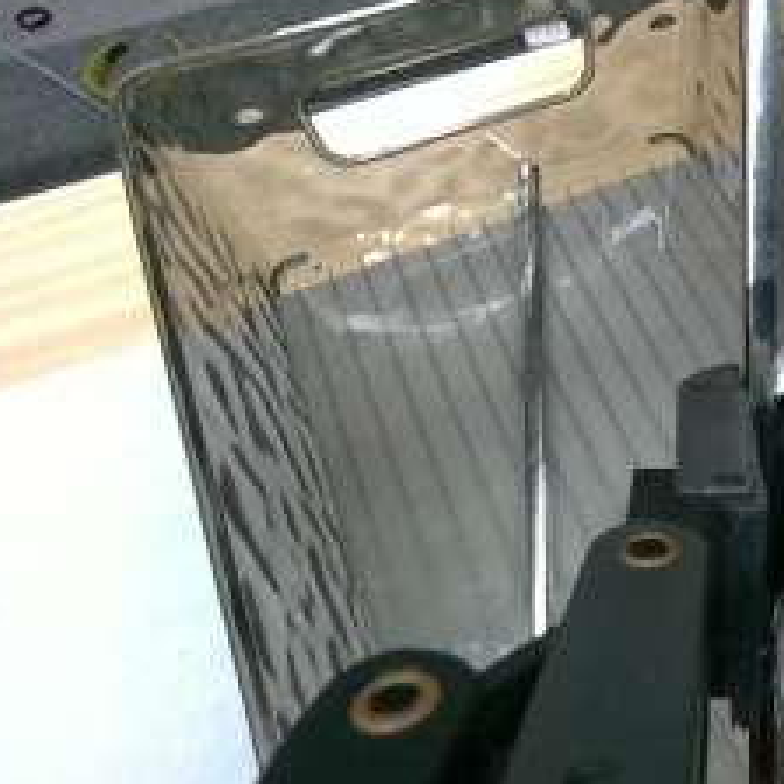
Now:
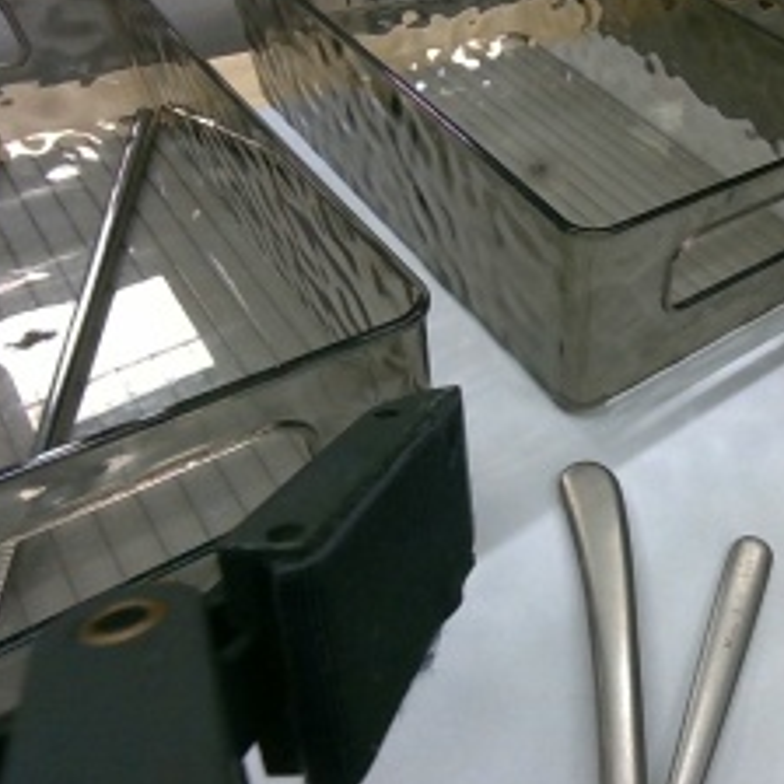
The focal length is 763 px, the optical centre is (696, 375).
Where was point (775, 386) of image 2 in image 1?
out of view
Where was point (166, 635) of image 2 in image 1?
on the gripper
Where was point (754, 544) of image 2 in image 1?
out of view
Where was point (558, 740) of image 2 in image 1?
out of view
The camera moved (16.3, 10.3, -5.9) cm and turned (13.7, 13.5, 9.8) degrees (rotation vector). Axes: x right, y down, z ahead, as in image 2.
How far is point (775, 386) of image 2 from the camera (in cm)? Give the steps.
Same point in image 1: out of view, so can't triangulate
Depth ~ 28.1 cm
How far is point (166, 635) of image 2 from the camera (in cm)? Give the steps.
Same point in image 1: it moves with the camera, so can't triangulate
Depth ~ 5.8 cm
